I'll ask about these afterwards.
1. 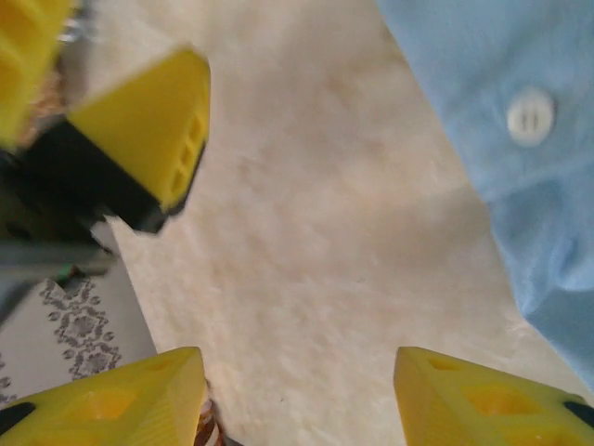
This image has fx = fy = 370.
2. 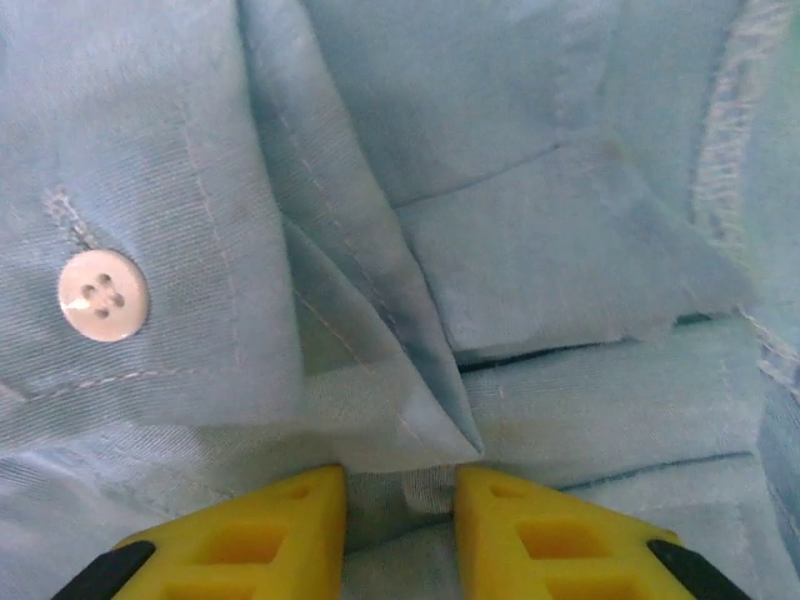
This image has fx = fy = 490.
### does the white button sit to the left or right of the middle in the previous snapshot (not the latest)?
right

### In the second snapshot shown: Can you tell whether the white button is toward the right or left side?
left

